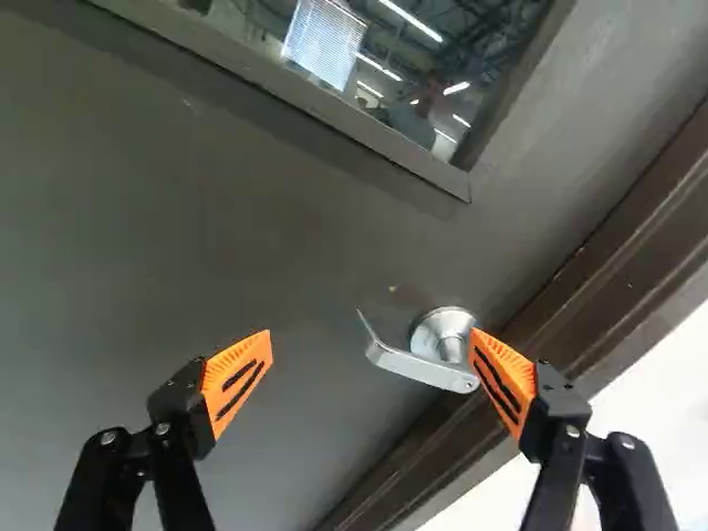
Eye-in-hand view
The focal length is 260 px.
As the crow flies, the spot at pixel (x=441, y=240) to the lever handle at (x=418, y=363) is 12.0 cm.
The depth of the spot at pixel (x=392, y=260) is 26.7 cm.
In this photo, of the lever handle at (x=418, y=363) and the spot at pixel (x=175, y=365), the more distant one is the spot at pixel (x=175, y=365).
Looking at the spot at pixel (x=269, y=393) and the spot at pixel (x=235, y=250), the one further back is the spot at pixel (x=269, y=393).
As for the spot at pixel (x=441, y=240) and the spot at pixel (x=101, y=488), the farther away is the spot at pixel (x=441, y=240).
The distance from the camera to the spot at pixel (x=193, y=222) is 23.6 cm.
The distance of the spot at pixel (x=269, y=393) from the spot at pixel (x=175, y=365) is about 11.6 cm.
